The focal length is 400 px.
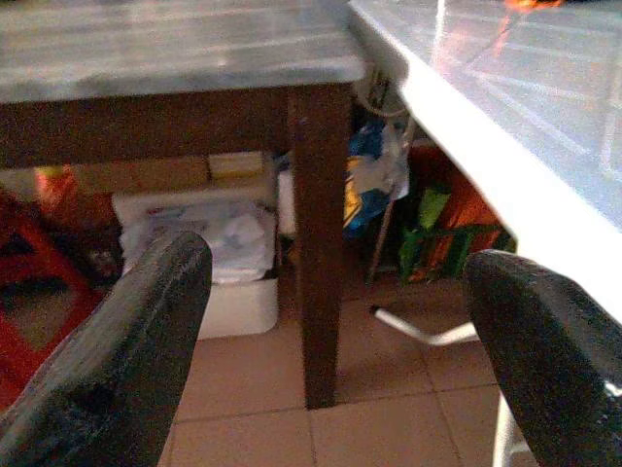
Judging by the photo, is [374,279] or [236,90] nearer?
[236,90]

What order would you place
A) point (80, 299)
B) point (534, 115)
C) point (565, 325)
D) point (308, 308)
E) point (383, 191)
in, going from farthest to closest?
1. point (80, 299)
2. point (383, 191)
3. point (308, 308)
4. point (534, 115)
5. point (565, 325)

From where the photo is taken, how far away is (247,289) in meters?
0.815

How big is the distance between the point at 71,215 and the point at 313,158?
2.650 ft

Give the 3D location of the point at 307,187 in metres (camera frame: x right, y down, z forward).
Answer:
(-0.009, -0.049, 0.433)

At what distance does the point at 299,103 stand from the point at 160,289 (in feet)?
1.066

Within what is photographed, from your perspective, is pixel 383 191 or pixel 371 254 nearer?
pixel 383 191

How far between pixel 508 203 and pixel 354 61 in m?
0.196

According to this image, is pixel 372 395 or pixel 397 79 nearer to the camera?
pixel 397 79

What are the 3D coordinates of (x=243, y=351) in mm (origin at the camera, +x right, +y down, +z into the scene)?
(-169, 278, 911)

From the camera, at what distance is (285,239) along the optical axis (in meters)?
0.913

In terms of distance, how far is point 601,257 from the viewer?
0.539 feet

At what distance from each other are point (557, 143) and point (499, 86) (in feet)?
0.307

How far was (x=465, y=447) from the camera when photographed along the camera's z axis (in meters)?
0.757

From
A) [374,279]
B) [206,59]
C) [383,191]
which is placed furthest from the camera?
[374,279]

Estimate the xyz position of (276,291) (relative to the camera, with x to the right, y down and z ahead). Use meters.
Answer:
(-0.089, 0.133, 0.880)

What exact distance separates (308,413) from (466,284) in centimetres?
78.9

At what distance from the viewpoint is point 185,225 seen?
2.803ft

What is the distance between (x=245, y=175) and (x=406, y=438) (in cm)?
67.3

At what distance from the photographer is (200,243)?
0.309 ft

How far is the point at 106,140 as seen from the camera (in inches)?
14.92

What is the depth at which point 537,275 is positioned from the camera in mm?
79

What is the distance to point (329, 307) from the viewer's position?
581mm
